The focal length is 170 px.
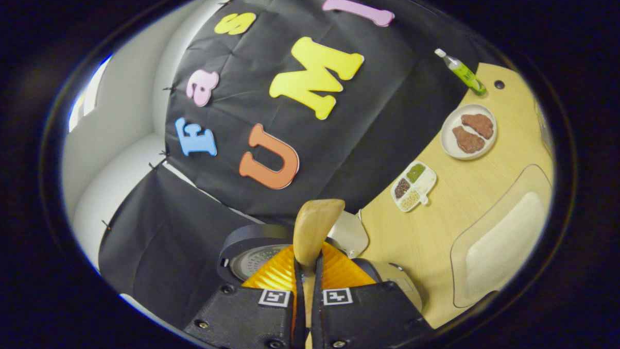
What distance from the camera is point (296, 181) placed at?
736 millimetres

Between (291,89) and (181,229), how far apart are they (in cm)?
95.6

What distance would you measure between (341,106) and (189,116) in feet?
2.541

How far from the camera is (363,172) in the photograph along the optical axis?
0.660 meters

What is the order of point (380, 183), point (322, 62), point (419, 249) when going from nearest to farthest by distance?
point (419, 249)
point (322, 62)
point (380, 183)

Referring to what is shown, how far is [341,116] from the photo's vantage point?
0.576m

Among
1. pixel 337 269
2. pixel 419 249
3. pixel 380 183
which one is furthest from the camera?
pixel 380 183

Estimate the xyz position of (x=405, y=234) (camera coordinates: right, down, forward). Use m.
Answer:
(0.292, 0.202, 0.407)

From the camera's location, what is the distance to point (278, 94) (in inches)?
22.56

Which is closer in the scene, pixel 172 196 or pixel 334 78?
pixel 334 78

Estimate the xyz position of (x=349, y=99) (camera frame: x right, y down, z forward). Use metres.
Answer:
(0.148, -0.312, 0.538)

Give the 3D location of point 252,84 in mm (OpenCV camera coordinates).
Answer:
(-237, -432, 562)

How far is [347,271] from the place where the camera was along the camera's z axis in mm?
82

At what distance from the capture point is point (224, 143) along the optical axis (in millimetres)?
714

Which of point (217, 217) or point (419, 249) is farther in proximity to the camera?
point (217, 217)

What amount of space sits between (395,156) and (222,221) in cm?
93.0

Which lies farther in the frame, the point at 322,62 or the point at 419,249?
the point at 322,62

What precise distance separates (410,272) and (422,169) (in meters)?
0.370

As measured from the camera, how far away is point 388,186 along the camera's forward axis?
65.2cm

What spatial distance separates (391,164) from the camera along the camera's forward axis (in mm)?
620

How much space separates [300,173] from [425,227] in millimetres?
538

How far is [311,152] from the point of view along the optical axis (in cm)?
66.6
